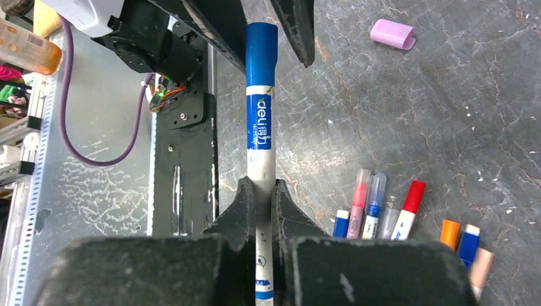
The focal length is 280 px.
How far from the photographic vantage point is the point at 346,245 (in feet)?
0.110

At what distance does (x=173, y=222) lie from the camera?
390 mm

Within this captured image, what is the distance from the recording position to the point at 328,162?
1.013ft

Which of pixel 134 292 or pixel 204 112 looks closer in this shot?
pixel 134 292

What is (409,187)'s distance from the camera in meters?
0.266

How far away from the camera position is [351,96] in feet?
1.022

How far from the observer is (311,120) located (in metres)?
0.329

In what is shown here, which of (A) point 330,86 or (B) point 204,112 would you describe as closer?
(A) point 330,86

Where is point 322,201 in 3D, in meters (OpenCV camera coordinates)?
(0.059, 0.053, 0.303)

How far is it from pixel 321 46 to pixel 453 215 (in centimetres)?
23.4

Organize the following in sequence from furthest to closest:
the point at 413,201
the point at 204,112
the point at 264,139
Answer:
1. the point at 204,112
2. the point at 413,201
3. the point at 264,139

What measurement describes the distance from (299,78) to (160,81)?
9.94 inches

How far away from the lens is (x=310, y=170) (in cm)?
31.6

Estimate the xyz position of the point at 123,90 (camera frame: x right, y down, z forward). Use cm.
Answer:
(-27.5, -11.9, 51.7)

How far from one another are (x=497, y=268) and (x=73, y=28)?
2.925 feet

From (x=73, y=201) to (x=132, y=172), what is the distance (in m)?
0.169

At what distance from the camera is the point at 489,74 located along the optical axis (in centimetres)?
25.5
